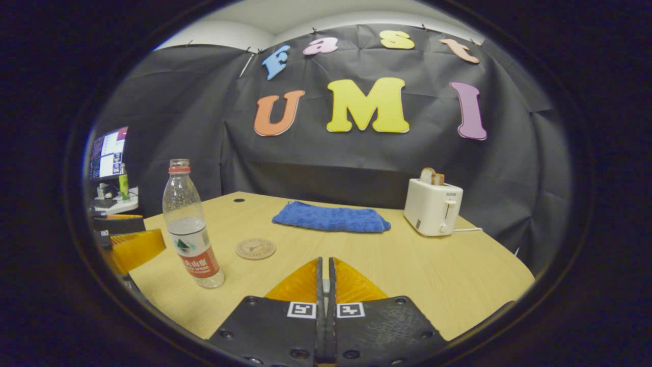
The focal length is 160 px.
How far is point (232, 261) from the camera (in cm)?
25.2
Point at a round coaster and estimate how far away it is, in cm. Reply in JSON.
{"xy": [255, 248], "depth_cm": 30.8}
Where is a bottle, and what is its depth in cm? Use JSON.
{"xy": [192, 229], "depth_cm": 14.7}
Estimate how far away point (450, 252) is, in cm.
28.9
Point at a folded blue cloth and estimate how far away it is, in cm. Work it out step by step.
Location: (331, 218)
Edges: (279, 212), (391, 224)
Apparent size = sqrt((391 - 279)**2 + (224 - 212)**2) = 113 px
True size ~ 35.0 cm
Depth = focal length * true size / apparent size = 160 * 35.0 / 113 = 49.6 cm
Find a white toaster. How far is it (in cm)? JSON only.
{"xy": [432, 206], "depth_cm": 37.1}
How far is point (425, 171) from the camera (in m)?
0.484
